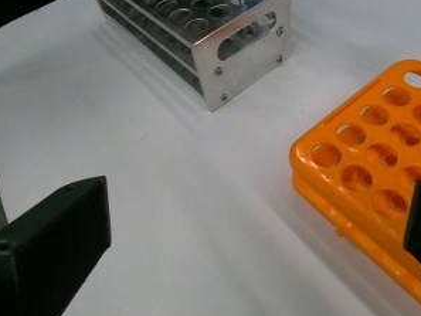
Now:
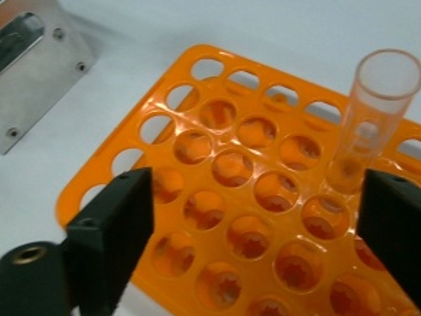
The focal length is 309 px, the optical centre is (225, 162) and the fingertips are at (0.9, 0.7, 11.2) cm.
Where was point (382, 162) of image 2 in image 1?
out of view
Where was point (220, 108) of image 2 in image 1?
out of view
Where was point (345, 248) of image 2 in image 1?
out of view
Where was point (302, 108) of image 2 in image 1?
out of view
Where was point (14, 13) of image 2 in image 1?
[266, 10]
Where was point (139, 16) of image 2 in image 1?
[329, 28]
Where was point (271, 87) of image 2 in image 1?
out of view
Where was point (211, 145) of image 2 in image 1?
out of view
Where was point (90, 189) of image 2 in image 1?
[318, 144]
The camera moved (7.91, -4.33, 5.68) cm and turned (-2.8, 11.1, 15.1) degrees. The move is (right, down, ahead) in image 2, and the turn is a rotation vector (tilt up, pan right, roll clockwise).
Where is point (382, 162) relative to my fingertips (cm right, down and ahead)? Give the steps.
Same point in image 1: out of view, so can't triangulate
Depth ≈ 13.2 cm
Right of the camera = (x - centre x) * depth / focal length = (382 - 225) * 13.2 / 309 = 6.7 cm
Down from the camera = (y - centre y) * depth / focal length = (162 - 162) * 13.2 / 309 = 0.0 cm
From the fingertips = (right, down, depth) - fingertips = (6.7, 0.0, 13.2) - (0.9, 0.7, 11.2) = (5.8, -0.7, 2.0) cm
Is that point where the fingertips would close? no
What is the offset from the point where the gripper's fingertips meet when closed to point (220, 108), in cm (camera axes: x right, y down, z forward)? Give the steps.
Same point in image 1: out of view, so can't triangulate
Depth ≈ 15.8 cm
Right of the camera = (x - centre x) * depth / focal length = (220 - 225) * 15.8 / 309 = -0.3 cm
Down from the camera = (y - centre y) * depth / focal length = (108 - 162) * 15.8 / 309 = -2.8 cm
From the fingertips = (right, down, depth) - fingertips = (-0.3, -2.8, 15.8) - (0.9, 0.7, 11.2) = (-1.2, -3.5, 4.6) cm
Is that point where the fingertips would close? no
